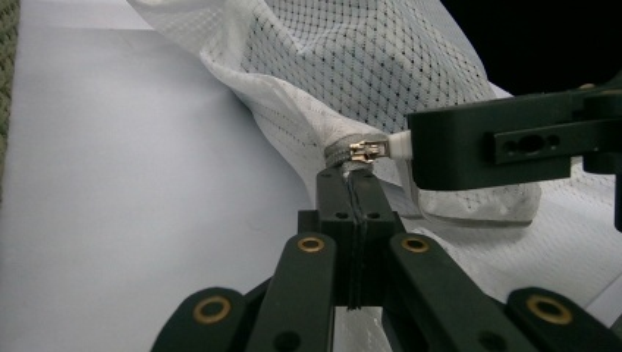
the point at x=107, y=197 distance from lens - 6.5 inches.
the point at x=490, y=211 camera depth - 8.0 inches.
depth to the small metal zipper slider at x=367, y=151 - 4.0 inches.
